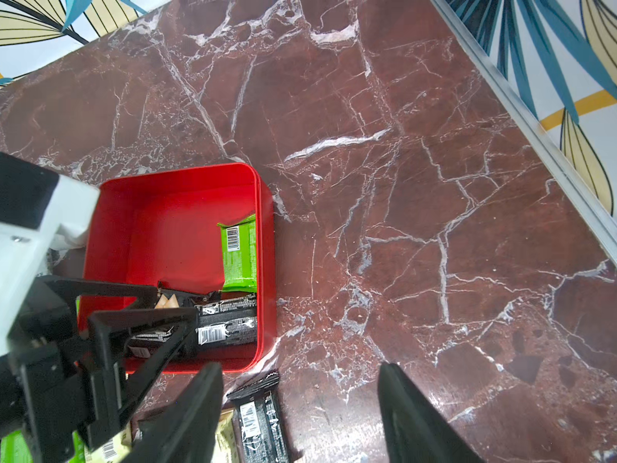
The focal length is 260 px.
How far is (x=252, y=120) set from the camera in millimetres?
339

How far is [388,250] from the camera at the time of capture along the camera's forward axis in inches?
11.27

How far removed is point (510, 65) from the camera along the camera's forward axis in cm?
35.0

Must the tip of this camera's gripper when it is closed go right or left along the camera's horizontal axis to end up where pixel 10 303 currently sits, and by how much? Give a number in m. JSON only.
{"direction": "left", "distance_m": 0.149}

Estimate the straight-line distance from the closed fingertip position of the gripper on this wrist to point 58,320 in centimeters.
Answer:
15.2

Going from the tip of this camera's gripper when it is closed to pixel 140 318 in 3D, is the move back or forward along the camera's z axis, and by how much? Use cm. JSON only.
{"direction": "forward", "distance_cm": 6.5}

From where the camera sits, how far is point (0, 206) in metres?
0.122

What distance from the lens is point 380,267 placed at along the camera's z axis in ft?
0.930

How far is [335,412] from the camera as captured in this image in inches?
10.23

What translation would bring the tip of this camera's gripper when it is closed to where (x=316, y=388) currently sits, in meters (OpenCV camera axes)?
(0.010, 0.099, 0.170)

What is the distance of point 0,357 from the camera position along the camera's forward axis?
125mm

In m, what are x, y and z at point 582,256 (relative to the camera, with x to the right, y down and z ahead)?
(0.267, 0.022, 0.265)

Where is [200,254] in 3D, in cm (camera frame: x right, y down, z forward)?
(-12.9, 2.6, 30.5)

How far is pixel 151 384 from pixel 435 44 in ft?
1.452

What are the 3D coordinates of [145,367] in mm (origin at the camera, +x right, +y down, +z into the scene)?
(-111, 86, 173)

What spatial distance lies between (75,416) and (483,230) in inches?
13.86

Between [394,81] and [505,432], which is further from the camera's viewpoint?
[394,81]

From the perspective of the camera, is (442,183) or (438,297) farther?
(442,183)

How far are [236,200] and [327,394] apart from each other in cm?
22.3

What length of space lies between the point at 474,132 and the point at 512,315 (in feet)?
0.613

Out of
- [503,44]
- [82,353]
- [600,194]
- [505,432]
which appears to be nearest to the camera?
[82,353]

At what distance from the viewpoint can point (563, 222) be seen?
274 millimetres

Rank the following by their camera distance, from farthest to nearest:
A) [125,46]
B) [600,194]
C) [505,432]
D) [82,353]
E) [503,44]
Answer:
[125,46]
[503,44]
[600,194]
[505,432]
[82,353]

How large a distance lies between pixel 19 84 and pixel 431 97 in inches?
25.02

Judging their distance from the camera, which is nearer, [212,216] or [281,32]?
[212,216]

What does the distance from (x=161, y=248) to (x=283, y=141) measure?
19.5cm

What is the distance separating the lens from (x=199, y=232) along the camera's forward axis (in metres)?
0.311
